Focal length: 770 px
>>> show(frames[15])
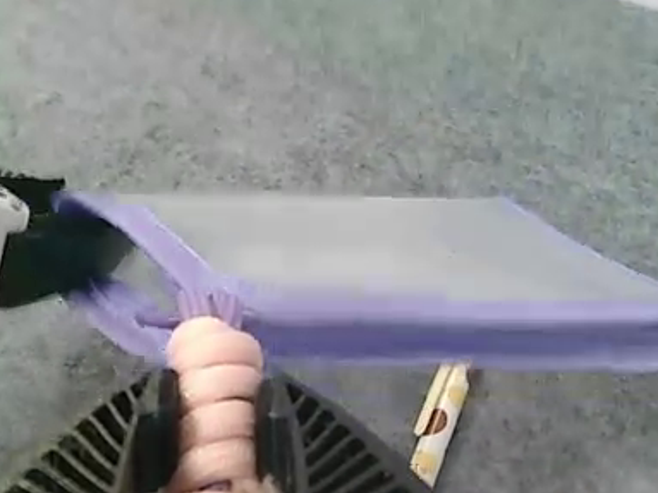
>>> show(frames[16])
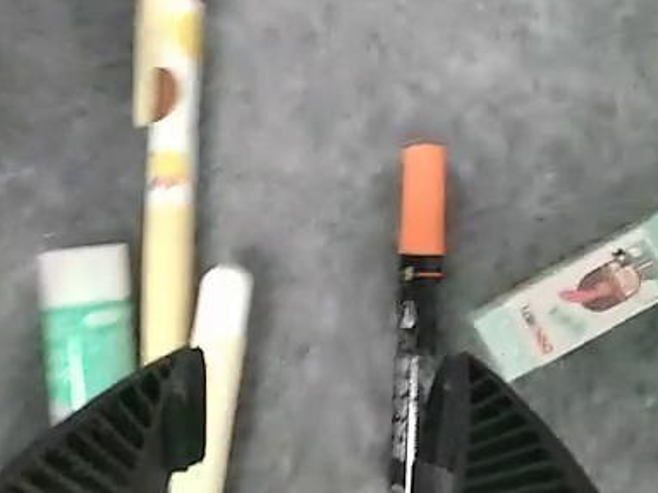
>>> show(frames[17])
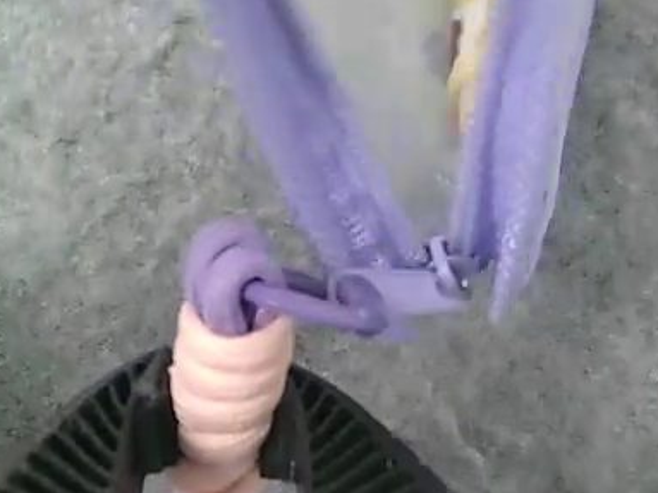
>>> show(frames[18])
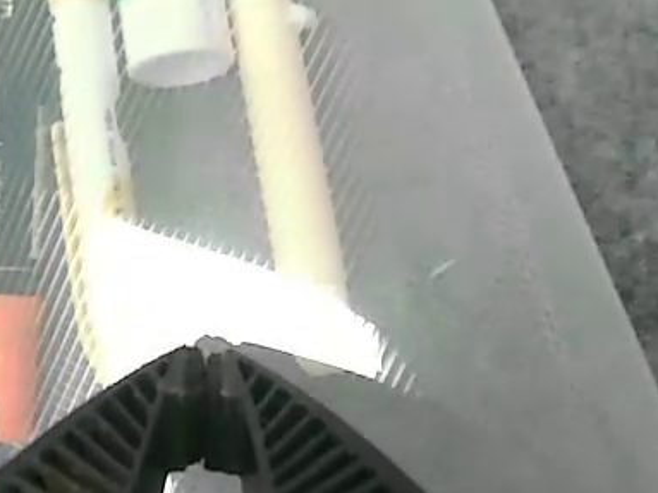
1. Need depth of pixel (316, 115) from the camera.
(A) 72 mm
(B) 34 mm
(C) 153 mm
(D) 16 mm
C
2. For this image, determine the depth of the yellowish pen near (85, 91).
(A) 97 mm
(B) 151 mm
B
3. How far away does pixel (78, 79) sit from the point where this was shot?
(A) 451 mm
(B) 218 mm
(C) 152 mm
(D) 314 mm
C
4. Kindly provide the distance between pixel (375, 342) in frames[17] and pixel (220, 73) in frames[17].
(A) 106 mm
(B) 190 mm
A
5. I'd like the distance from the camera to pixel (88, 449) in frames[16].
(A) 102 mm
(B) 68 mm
A
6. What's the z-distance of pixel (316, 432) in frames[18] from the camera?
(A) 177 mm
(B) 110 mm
B
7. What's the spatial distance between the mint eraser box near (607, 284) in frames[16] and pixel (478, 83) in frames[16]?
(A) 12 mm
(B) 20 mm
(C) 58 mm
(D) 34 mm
C
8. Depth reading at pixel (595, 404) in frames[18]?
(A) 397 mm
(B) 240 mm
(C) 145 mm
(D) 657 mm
C
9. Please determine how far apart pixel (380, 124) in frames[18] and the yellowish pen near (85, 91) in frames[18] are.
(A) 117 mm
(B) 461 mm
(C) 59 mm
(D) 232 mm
C
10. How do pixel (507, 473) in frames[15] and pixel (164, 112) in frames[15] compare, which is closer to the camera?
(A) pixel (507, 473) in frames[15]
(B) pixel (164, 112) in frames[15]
A
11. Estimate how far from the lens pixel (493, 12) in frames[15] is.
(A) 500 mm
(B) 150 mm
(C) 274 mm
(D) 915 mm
A
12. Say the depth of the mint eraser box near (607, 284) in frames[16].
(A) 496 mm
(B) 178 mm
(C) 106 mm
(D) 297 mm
B
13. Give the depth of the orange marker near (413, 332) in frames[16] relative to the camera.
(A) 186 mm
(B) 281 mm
A
